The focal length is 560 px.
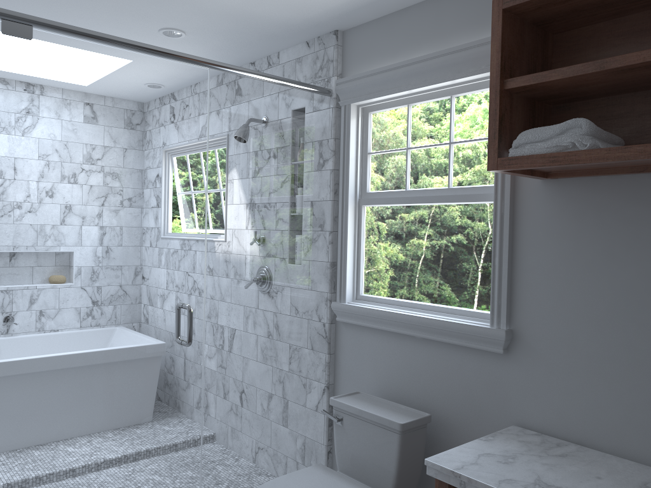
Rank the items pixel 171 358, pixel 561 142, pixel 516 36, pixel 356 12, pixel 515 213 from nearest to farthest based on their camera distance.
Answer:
pixel 561 142 < pixel 516 36 < pixel 515 213 < pixel 356 12 < pixel 171 358

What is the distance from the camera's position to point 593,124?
5.52ft

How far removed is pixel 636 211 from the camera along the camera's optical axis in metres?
1.86

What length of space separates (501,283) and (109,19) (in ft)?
7.56

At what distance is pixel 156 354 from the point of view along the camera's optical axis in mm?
5391

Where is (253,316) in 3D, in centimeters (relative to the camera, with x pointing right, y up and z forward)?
(-71, -71, 556)

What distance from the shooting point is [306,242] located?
19.7 ft

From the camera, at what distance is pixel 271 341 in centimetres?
545

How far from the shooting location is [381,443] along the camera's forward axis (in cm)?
236

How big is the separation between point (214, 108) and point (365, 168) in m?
4.40

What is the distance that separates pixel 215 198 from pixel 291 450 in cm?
291

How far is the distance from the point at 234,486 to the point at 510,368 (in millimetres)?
3359

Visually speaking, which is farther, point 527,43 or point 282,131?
point 282,131

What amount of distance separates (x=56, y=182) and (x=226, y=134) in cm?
193

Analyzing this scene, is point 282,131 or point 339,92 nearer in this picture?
point 339,92

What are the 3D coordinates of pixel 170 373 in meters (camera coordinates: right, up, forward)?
(-1.58, -1.32, 5.72)

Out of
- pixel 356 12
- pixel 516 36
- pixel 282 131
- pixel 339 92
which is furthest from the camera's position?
pixel 282 131

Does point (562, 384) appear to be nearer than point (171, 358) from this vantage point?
Yes

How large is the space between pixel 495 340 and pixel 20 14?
2.12 meters

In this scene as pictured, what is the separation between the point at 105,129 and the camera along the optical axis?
6.81 meters

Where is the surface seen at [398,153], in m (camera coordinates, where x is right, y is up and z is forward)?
(1.99, 2.48, 15.42)

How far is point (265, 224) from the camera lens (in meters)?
6.04

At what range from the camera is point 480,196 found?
7.74ft
